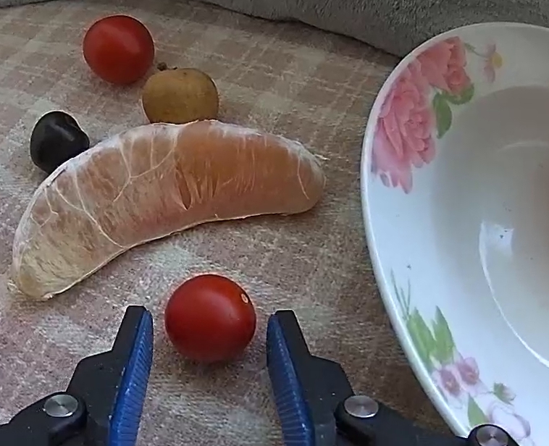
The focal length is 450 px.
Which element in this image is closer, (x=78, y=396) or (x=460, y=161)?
(x=78, y=396)

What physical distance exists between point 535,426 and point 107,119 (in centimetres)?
19.0

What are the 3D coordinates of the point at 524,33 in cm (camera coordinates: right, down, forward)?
(10.6, -7.5, 15.1)

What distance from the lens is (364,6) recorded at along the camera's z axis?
171mm

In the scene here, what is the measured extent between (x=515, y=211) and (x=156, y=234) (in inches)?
4.92

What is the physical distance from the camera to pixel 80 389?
3.11 inches

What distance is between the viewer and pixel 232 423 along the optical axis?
117 millimetres

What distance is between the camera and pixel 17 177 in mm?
163

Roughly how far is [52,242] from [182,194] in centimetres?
4.5

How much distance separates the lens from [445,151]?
140mm

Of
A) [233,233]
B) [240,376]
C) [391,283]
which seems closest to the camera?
[391,283]

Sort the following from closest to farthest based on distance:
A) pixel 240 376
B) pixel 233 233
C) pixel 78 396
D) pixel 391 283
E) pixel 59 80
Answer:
pixel 78 396 → pixel 391 283 → pixel 240 376 → pixel 233 233 → pixel 59 80

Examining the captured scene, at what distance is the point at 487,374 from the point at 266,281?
2.88 inches

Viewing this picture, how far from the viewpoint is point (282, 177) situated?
142mm

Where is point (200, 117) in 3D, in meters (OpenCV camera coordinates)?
(-0.026, -0.038, 0.157)

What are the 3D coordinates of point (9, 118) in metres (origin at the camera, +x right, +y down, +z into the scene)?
(-0.123, -0.049, 0.179)

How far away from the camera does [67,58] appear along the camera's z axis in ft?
0.649

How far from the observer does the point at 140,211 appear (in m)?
0.139

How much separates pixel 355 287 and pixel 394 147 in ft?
0.147

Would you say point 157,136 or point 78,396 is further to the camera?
point 157,136

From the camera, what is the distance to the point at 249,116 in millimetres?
173

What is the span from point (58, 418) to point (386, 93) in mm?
123

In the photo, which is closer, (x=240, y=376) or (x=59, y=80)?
(x=240, y=376)
